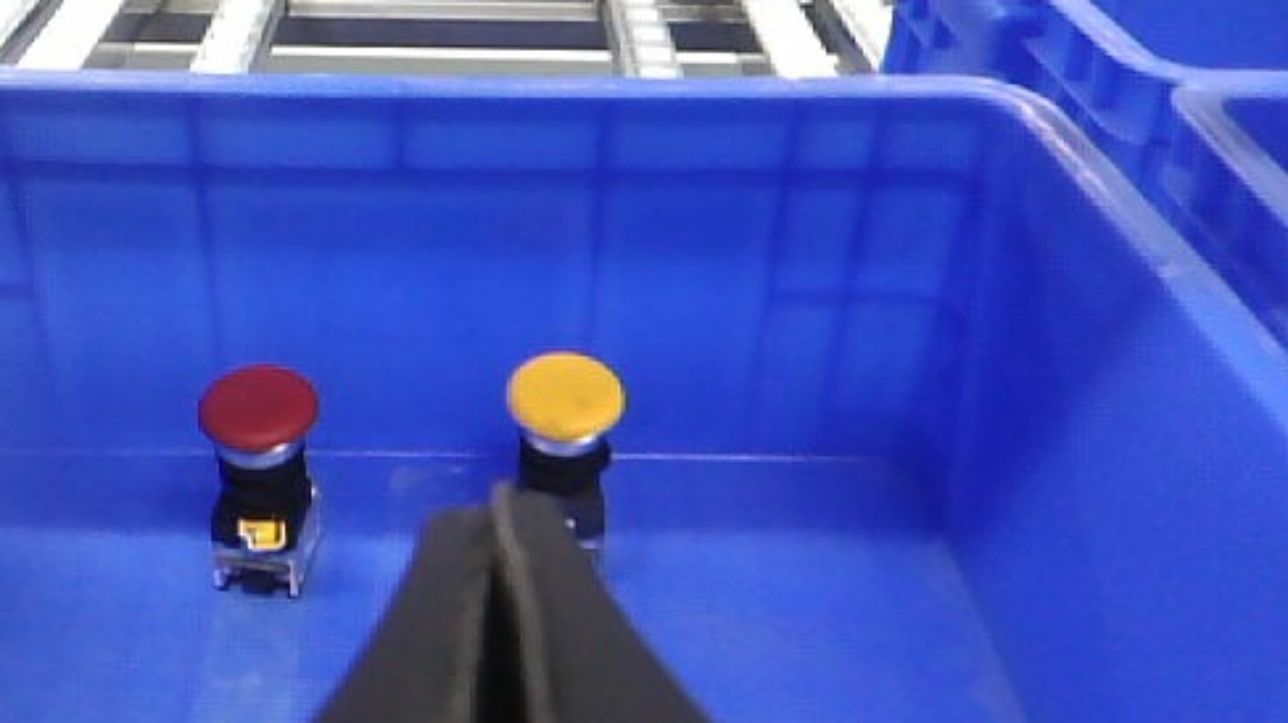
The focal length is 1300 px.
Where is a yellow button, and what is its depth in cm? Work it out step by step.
Location: (563, 394)
Opposite edges: (508, 397), (624, 397)
Apparent size = 624 − 508 = 116 px
Actual size ≈ 3.8 cm
Depth = focal length × actual size ÷ apparent size = 1300 × 3.8 ÷ 116 = 42.6 cm
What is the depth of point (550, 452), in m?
0.42
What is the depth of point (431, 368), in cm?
49.1
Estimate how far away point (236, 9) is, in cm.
98.9
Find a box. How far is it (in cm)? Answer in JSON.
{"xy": [967, 473], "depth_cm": 45.9}
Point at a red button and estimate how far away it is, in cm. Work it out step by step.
Location: (257, 407)
Opposite edges: (199, 408), (318, 408)
Apparent size = 318 − 199 = 119 px
Actual size ≈ 3.8 cm
Depth = focal length × actual size ÷ apparent size = 1300 × 3.8 ÷ 119 = 41.5 cm
